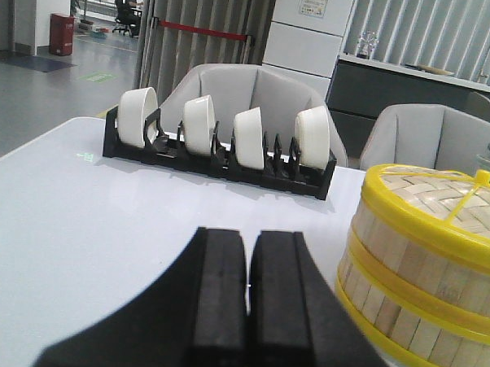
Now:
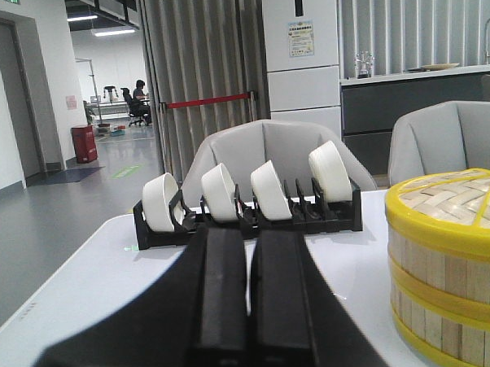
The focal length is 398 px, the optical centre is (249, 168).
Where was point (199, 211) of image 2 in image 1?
[174, 136]
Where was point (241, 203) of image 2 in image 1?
[216, 141]
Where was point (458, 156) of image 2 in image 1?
[430, 157]
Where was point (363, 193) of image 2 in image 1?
[336, 166]
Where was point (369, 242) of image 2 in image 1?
[328, 212]
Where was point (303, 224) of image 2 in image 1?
[272, 178]
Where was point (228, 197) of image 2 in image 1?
[207, 131]
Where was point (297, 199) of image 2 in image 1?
[271, 154]
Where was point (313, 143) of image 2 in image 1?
[302, 104]
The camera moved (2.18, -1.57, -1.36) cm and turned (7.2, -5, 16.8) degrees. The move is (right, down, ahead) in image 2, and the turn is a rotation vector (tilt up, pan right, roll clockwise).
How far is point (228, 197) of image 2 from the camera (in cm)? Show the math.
In image 1: (207, 131)
Lens distortion: small
Without the rotation = (207, 131) rotated by (-7.2, 5, -16.8) degrees = (240, 189)
Disparity in x = 240 - 228 = 12 px
Pixels from centre = 240 - 249 = -9 px
Depth = (focal length * move right - pixels from centre * move ahead) / disparity = (398 * 2.18 - (-9) * (-1.36)) / 12 = (867.64 - 12.24) / 12 = 855.4 / 12 = 71.3 cm
